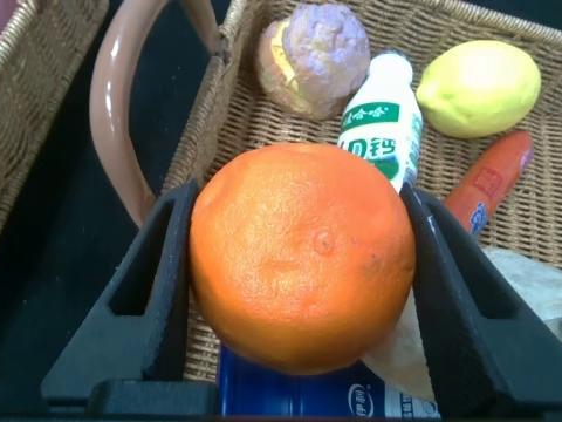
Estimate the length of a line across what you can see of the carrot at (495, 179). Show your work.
Physical span ≈ 2.8 cm
Edge pixels: (474, 164), (509, 190)
Apparent span = √((509 − 474)² + (190 − 164)²) = 44 px
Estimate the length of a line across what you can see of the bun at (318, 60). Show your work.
Physical span ≈ 7.1 cm
Edge pixels: (272, 24), (355, 89)
Apparent span = √((355 − 272)² + (89 − 24)²) = 105 px
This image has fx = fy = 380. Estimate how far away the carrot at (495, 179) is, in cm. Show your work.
Distance from the camera = focal length × physical span ÷ apparent span = 380 × 2.8 ÷ 44 = 24.2 cm
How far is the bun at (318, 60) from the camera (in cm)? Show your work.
Distance from the camera = focal length × physical span ÷ apparent span = 380 × 7.1 ÷ 105 = 25.7 cm
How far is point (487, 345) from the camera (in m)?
0.078
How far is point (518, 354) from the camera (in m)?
0.076
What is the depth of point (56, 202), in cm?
23.3
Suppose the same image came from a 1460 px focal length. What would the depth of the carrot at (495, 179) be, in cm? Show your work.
Distance from the camera = focal length × physical span ÷ apparent span = 1460 × 2.8 ÷ 44 = 92.9 cm
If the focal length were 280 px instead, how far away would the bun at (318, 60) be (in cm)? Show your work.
Distance from the camera = focal length × physical span ÷ apparent span = 280 × 7.1 ÷ 105 = 18.9 cm
